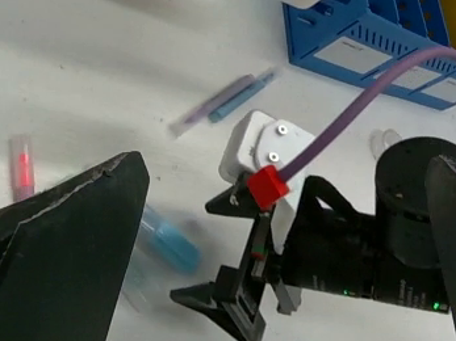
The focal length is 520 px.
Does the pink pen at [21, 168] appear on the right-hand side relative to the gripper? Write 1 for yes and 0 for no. 0
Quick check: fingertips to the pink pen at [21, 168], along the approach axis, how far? 11.7 cm.
